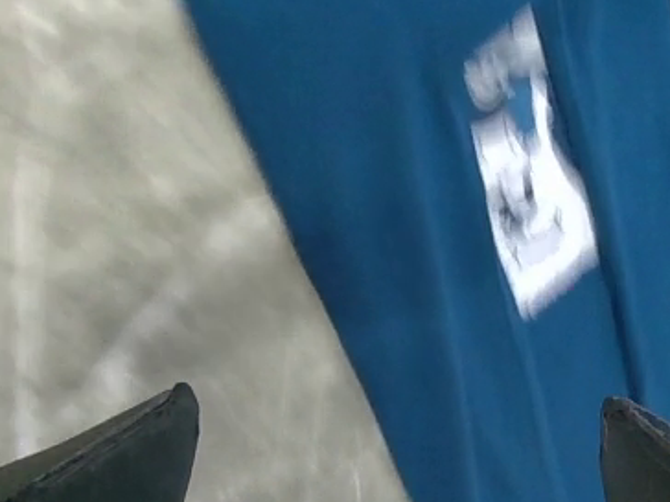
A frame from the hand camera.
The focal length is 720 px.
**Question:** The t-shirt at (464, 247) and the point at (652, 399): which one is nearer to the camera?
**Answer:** I'd say the t-shirt at (464, 247).

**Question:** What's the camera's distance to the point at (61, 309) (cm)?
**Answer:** I'd estimate 24.6 centimeters.

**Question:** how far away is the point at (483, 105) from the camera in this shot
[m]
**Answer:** Roughly 0.316 meters from the viewpoint.

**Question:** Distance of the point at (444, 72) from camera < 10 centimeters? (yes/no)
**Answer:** No.

